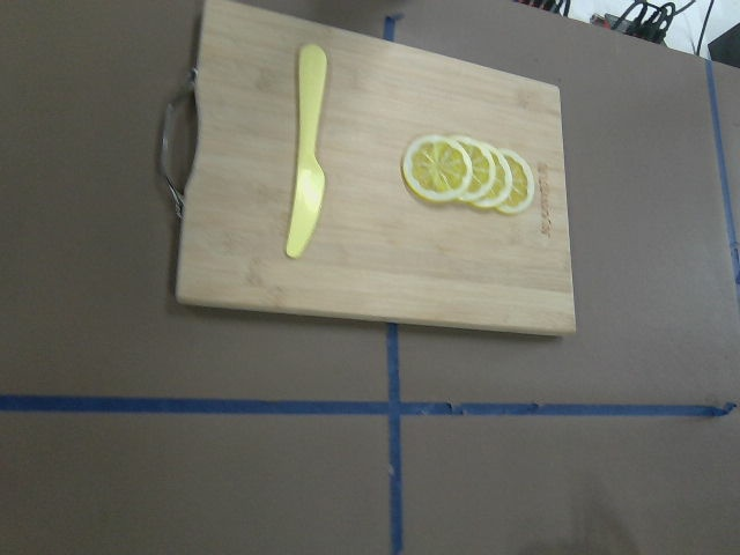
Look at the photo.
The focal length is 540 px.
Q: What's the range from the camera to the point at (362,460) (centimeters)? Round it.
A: 41 centimeters
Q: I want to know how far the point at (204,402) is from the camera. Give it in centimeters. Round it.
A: 38 centimeters
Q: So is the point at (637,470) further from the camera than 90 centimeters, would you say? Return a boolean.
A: False
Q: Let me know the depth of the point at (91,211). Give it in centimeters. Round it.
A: 38 centimeters
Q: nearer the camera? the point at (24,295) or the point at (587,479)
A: The point at (24,295)
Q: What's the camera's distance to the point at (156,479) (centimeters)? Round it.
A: 36 centimeters
